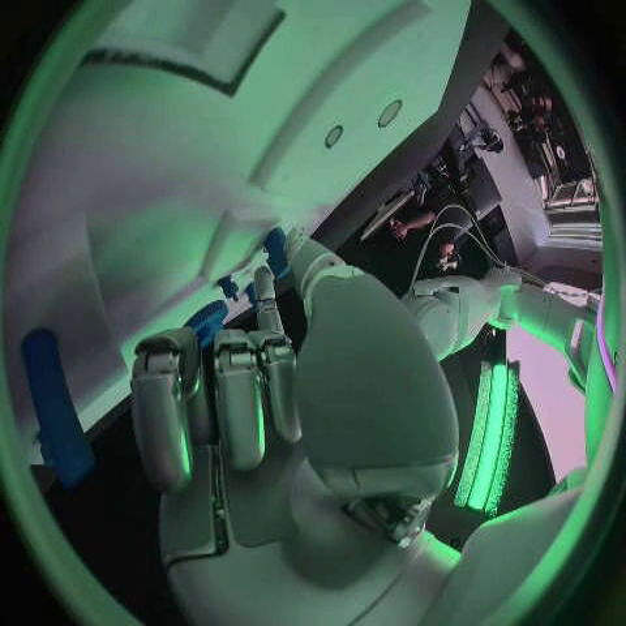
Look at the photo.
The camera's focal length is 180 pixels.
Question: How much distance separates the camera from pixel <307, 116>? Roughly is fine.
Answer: Roughly 59 mm

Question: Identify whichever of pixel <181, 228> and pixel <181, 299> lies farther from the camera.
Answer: Pixel <181, 299>

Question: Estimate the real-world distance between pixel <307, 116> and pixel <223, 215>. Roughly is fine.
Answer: Roughly 58 mm

